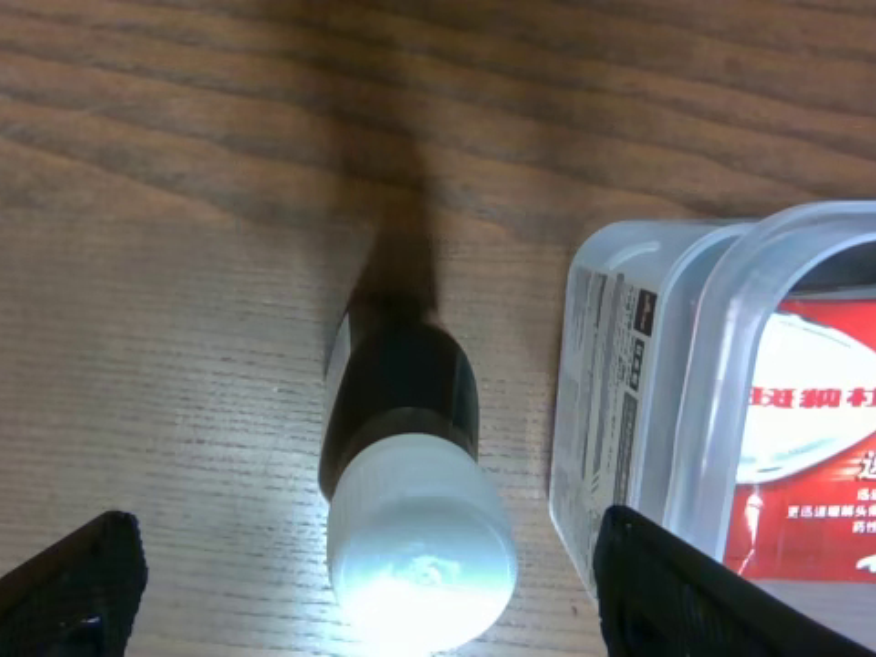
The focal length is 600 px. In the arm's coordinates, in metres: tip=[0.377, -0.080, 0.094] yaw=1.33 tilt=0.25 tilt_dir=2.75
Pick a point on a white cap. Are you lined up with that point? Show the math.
White cap: at (420, 553)
Spot straight below the gripper: (349, 538)
Offset right in the image ≈ 0.010 m
Offset up in the image ≈ 0.002 m
Image right, in the arm's axes = (cos(yaw), sin(yaw)) = (cos(1.33), sin(1.33)) = (0.238, 0.971)
Image up, in the arm's axes = (-sin(yaw), cos(yaw)) = (-0.971, 0.238)
Move = offset right × image right + offset up × image up = 0.010 × (0.238, 0.971) + 0.002 × (-0.971, 0.238) = (0.000, 0.010) m
Target = tip + move = (0.377, -0.080) + (0.000, 0.010) = (0.377, -0.070) m
Length of the move = √(0.000² + 0.010²) = 0.010 m
Lined up (within 0.02 m)? 0.010 < 0.02, so yes
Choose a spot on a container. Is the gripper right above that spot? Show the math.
Container: at (676, 291)
Spot straight below the gripper: (349, 538)
Offset right in the image ≈ 0.069 m
Offset up in the image ≈ 0.035 m
Image right, in the arm's axes = (cos(yaw), sin(yaw)) = (cos(1.33), sin(1.33)) = (0.238, 0.971)
Image up, in the arm's axes = (-sin(yaw), cos(yaw)) = (-0.971, 0.238)
Move = offset right × image right + offset up × image up = 0.069 × (0.238, 0.971) + 0.035 × (-0.971, 0.238) = (-0.018, 0.075) m
Target = tip + move = (0.377, -0.080) + (-0.018, 0.075) = (0.359, -0.005) m
Length of the move = √((-0.018)² + 0.075²) = 0.077 m
Lined up (within 0.02 m)? 0.077 ≥ 0.02, so no
